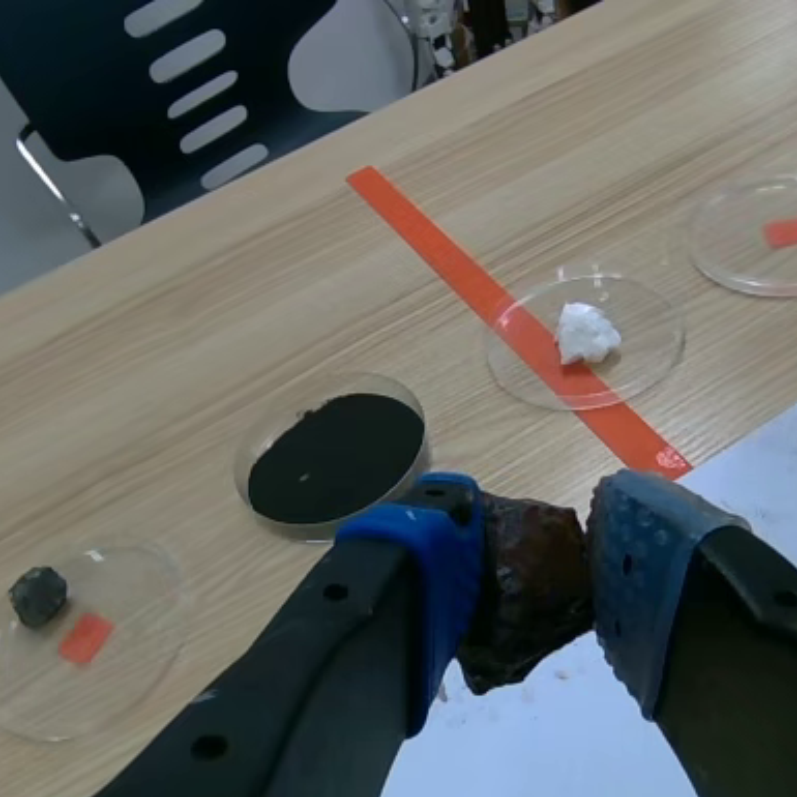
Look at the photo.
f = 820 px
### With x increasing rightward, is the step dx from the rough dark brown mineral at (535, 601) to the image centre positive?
no

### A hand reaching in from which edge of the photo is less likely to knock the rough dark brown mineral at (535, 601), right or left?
left

